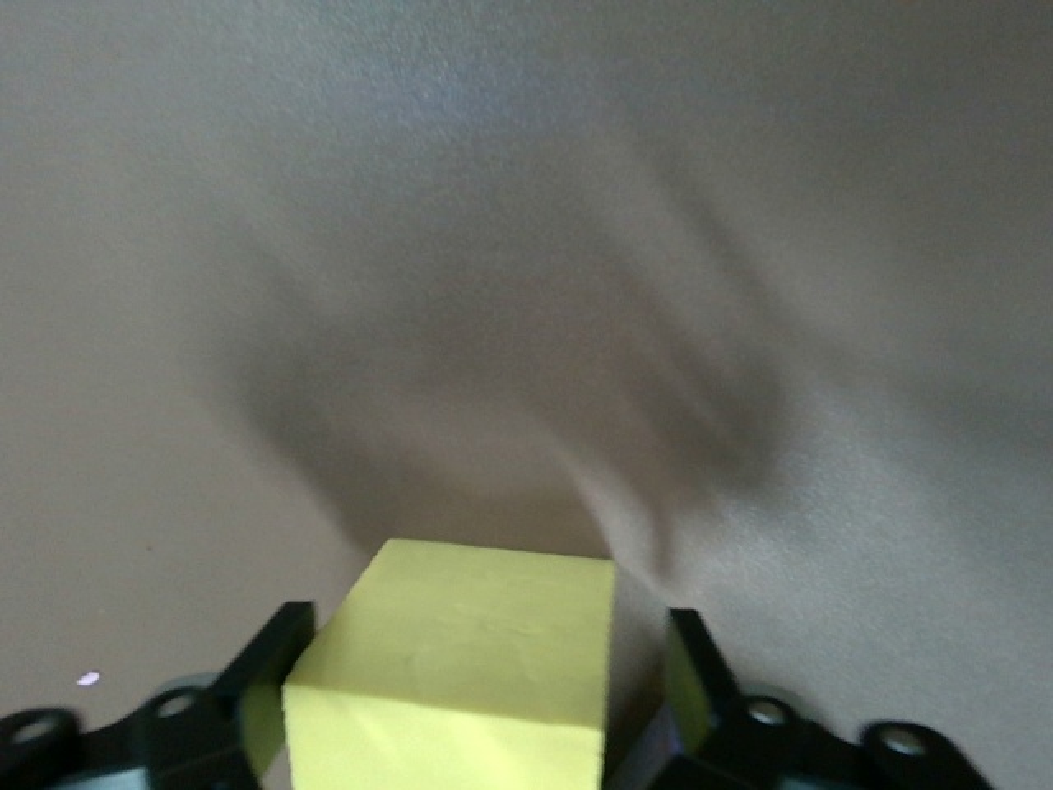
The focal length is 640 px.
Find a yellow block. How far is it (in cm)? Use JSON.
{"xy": [454, 673], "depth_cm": 12.8}
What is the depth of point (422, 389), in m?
0.167
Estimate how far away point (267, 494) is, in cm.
18.5
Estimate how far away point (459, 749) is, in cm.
12.0
